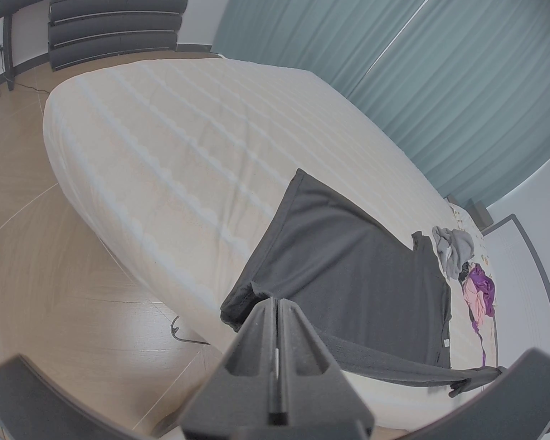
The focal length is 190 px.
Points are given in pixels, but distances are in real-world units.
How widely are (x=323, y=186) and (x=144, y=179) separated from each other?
314mm

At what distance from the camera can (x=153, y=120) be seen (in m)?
0.263

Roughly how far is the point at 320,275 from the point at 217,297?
0.149 m

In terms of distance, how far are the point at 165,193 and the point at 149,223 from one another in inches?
1.81

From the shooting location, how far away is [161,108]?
0.933 feet

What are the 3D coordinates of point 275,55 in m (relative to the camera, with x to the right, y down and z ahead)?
(0.001, -1.577, 1.398)

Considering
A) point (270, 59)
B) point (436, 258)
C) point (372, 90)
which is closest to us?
point (436, 258)

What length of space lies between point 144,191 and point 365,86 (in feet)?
5.691

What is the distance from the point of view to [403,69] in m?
0.985

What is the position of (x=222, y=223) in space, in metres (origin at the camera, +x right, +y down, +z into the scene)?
(-0.069, 0.005, 0.242)

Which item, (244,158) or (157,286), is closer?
(157,286)

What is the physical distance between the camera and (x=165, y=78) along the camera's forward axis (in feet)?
1.088

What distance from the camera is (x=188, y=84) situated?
359mm

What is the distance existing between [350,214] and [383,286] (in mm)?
160

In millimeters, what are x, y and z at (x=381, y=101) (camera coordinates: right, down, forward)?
(890, -974, 1221)

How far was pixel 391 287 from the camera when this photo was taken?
12.94 inches

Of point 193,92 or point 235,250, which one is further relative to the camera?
point 193,92

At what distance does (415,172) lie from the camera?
38.78 inches

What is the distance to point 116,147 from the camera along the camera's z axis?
21.1cm

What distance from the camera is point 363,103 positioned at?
51.47 inches

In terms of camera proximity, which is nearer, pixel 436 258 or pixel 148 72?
pixel 148 72

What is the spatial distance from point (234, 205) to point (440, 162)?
1.858 meters

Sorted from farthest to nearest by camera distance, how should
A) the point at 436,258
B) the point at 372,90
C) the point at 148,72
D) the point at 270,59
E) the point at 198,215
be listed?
the point at 270,59, the point at 372,90, the point at 436,258, the point at 148,72, the point at 198,215
